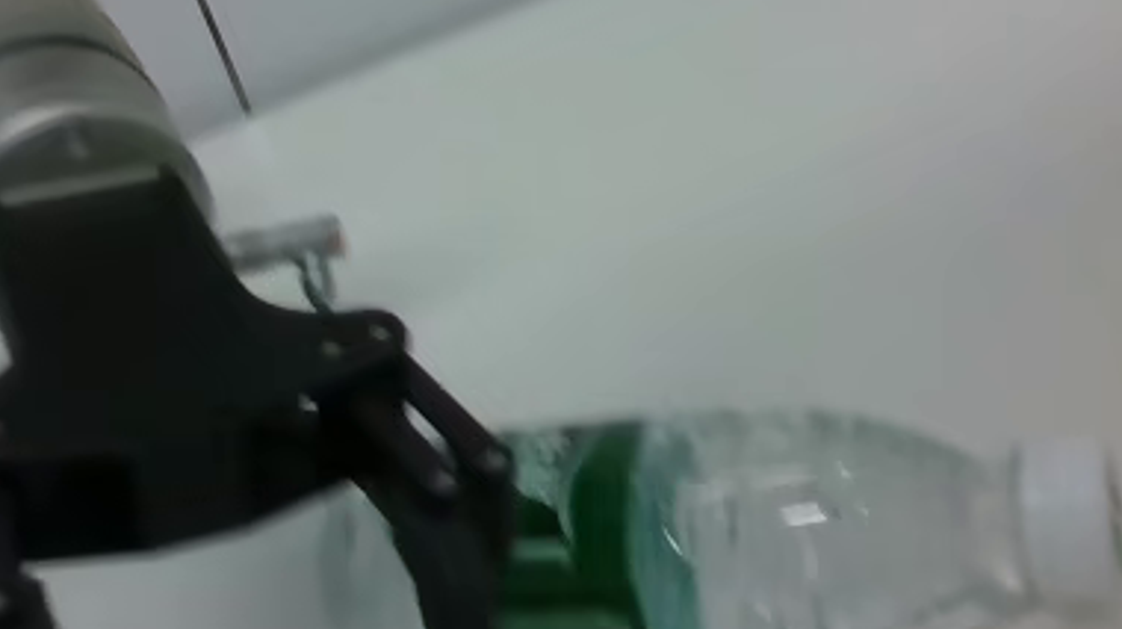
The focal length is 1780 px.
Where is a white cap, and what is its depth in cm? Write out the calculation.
Location: (1073, 527)
Endpoints: (1065, 442), (1079, 607)
Apparent size = √((1079 - 1065)² + (607 - 442)²) = 166 px
Actual size ≈ 3.3 cm
Depth = focal length × actual size / apparent size = 1780 × 3.3 / 166 = 35.4 cm
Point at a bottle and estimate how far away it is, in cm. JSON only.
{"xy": [778, 544], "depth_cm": 37.6}
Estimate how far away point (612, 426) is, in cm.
40.6
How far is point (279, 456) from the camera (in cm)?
31.6
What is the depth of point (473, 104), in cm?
78.7
